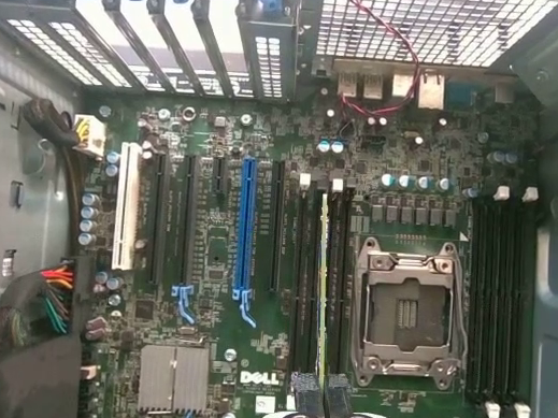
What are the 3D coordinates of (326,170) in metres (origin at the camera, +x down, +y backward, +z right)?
(-0.027, -0.302, 0.034)

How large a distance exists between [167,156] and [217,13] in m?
0.118

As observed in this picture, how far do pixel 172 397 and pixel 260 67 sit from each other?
8.69 inches

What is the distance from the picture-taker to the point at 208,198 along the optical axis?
0.991 feet

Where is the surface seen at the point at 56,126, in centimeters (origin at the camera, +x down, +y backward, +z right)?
(-4.7, -24.9, -12.7)

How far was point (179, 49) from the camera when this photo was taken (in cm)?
23.7

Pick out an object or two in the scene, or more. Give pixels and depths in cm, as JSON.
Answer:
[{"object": "silver finned heatsink", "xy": [175, 377], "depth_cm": 28.4}, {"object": "empty silver CPU socket", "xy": [406, 310], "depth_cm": 28.9}]

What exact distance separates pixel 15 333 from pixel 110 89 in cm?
17.0

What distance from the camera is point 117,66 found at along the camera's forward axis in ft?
0.868

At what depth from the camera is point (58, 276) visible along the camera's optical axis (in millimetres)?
262

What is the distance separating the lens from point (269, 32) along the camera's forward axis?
0.208 m

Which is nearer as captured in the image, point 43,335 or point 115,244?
point 43,335

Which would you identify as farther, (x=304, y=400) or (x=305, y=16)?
(x=305, y=16)

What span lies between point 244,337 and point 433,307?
0.134 meters

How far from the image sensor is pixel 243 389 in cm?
28.8

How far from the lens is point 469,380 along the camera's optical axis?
0.280 m

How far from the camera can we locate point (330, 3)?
0.212 m

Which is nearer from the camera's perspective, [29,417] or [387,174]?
[29,417]
